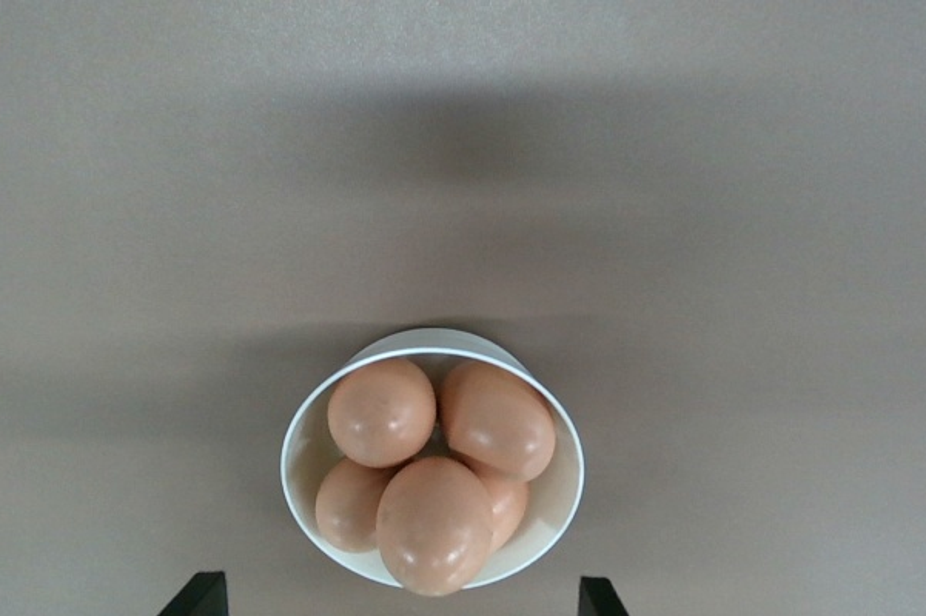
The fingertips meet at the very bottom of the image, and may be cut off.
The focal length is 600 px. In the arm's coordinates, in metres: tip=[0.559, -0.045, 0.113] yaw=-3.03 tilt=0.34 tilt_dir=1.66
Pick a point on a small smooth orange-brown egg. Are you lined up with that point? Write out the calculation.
Small smooth orange-brown egg: pixel (384, 404)
Where the gripper would land: (416, 474)
Offset right in the picture ≈ -0.012 m
Offset up in the picture ≈ 0.020 m
Picture right, in the arm's axes = (cos(yaw), sin(yaw)) = (cos(-3.03), sin(-3.03)) = (-0.994, -0.111)
Picture up, in the arm's axes = (-sin(yaw), cos(yaw)) = (0.111, -0.994)
Move = offset right × picture right + offset up × picture up = -0.012 × (-0.994, -0.111) + 0.020 × (0.111, -0.994) = (0.014, -0.019) m
Target = tip + move = (0.559, -0.045) + (0.014, -0.019) = (0.573, -0.064) m
Distance to move = √(0.014² + (-0.019)²) = 0.024 m
Lined up (within 0.02 m)? 0.024 ≥ 0.02, so no
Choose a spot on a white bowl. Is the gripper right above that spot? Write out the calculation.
White bowl: pixel (308, 455)
Where the gripper would land: (416, 474)
Offset right in the picture ≈ -0.047 m
Offset up in the picture ≈ -0.015 m, ignoring height (the point only appears above the landing spot because of the viewpoint)
Picture right, in the arm's axes = (cos(yaw), sin(yaw)) = (cos(-3.03), sin(-3.03)) = (-0.994, -0.111)
Picture up, in the arm's axes = (-sin(yaw), cos(yaw)) = (0.111, -0.994)
Move = offset right × picture right + offset up × picture up = -0.047 × (-0.994, -0.111) + (-0.015) × (0.111, -0.994) = (0.045, 0.020) m
Target = tip + move = (0.559, -0.045) + (0.045, 0.020) = (0.604, -0.025) m
Distance to move = √(0.045² + 0.020²) = 0.049 m
Lined up (within 0.02 m)? 0.049 ≥ 0.02, so no
